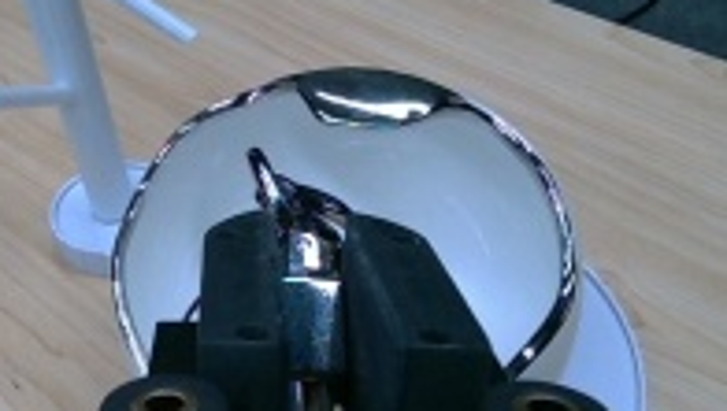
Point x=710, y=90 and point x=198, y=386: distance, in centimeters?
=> roughly 39.9 cm
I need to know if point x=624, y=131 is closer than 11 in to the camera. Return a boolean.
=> False
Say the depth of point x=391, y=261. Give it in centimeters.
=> About 9.6 cm.
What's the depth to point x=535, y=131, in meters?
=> Maybe 0.402 m.
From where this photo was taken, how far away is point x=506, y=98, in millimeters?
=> It's 420 mm away.
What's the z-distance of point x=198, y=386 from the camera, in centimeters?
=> Roughly 7.3 cm.
